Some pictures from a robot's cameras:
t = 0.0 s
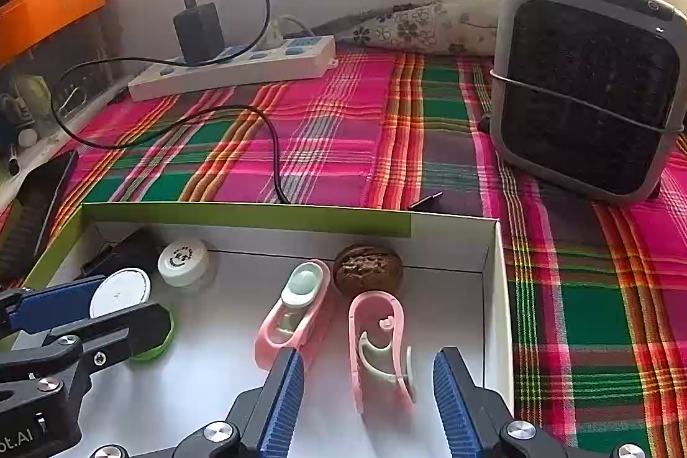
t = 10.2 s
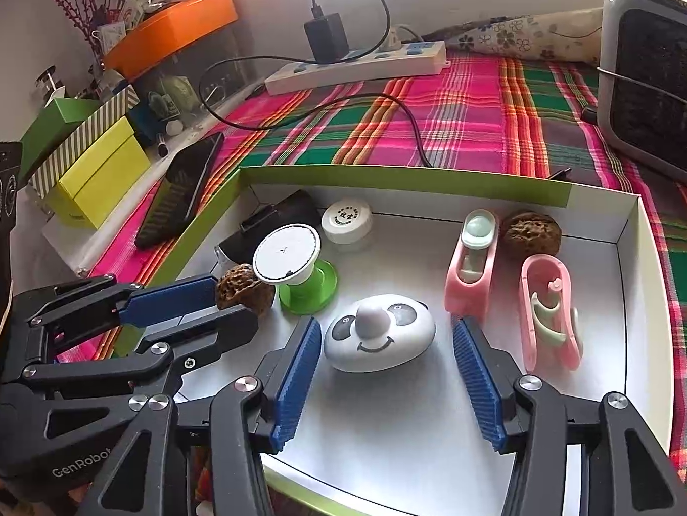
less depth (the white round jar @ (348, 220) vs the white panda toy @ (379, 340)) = white panda toy
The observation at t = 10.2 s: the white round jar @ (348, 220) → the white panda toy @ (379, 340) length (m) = 0.071
